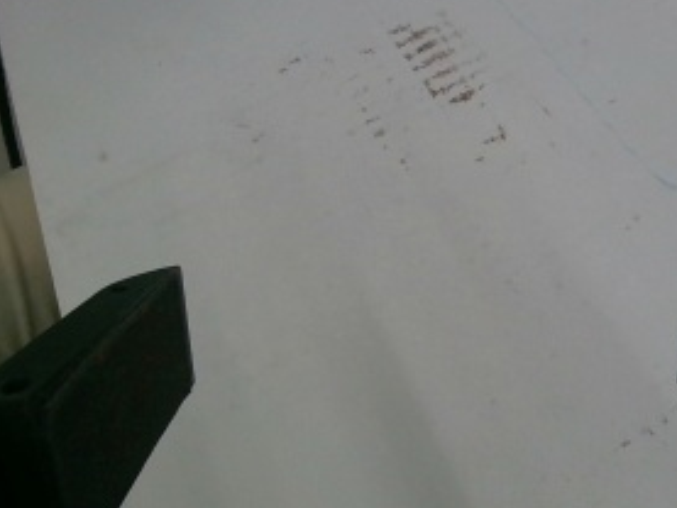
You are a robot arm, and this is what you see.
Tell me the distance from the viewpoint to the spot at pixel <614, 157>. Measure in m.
Roughly 0.28 m from the viewpoint.
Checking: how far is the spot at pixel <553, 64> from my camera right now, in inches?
12 in, roughly.
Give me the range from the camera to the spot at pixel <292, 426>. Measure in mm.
Looks like 238 mm.
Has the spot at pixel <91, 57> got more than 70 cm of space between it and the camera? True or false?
false
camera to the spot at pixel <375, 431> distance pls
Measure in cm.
About 23 cm from the camera.
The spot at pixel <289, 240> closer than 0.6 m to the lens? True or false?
true
